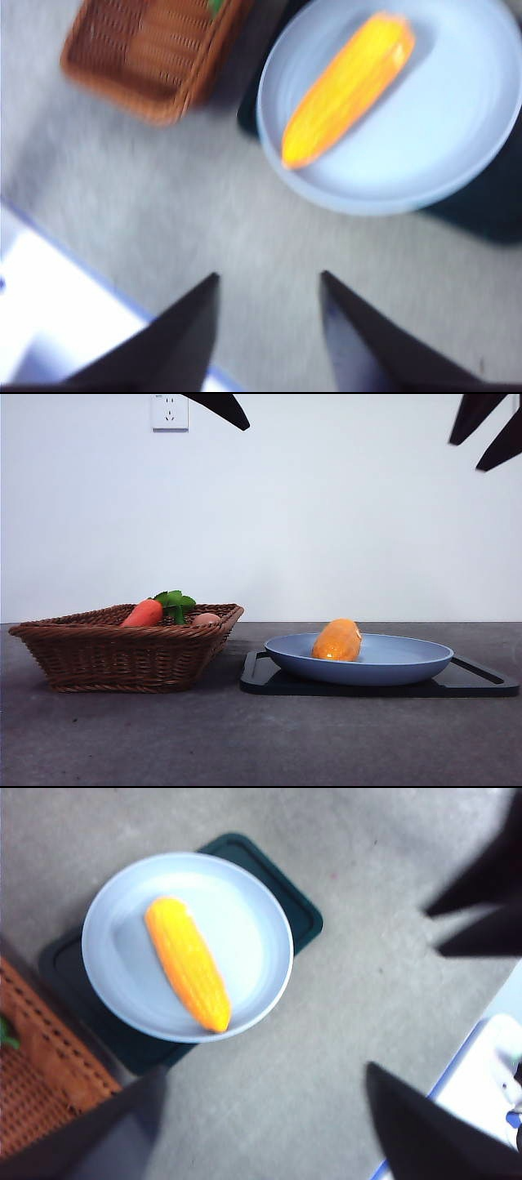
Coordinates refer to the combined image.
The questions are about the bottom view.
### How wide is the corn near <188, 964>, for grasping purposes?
4.8 cm

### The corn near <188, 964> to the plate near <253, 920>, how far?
10.3 cm

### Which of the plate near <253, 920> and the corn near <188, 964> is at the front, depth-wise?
the corn

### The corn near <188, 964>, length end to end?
14.8 cm

